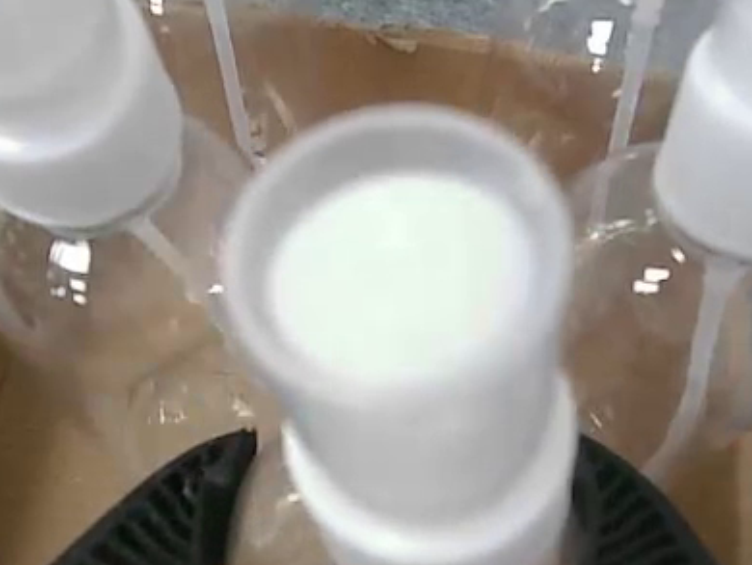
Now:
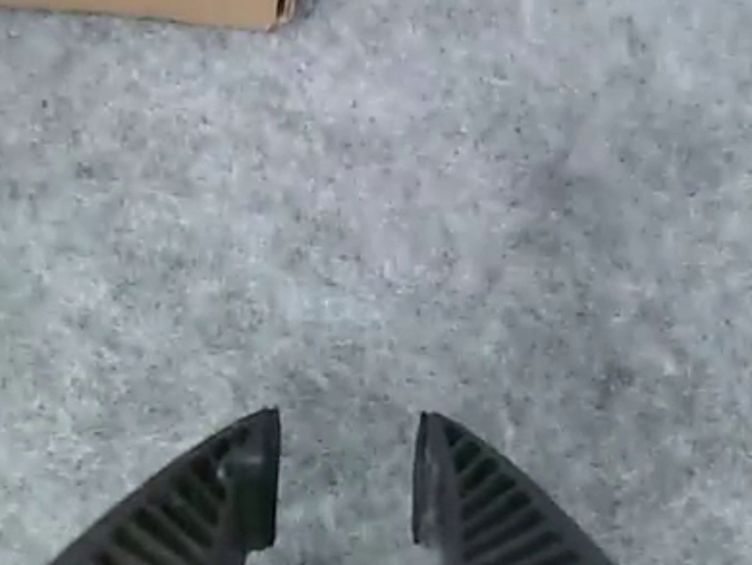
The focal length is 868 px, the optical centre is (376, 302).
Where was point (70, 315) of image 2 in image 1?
out of view
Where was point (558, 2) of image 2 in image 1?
out of view
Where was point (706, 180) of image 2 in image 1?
out of view
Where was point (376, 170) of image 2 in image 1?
out of view
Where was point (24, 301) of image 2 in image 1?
out of view
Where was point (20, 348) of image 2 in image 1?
out of view
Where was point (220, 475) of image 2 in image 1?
on the gripper
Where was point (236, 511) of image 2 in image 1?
on the gripper
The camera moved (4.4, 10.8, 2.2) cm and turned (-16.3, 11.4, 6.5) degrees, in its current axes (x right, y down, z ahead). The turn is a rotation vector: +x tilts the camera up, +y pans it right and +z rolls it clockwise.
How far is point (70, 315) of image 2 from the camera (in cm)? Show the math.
Match in image 1: out of view, so can't triangulate
Depth ~ 14.8 cm
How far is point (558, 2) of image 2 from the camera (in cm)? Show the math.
Match in image 1: out of view, so can't triangulate
Depth ~ 17.6 cm
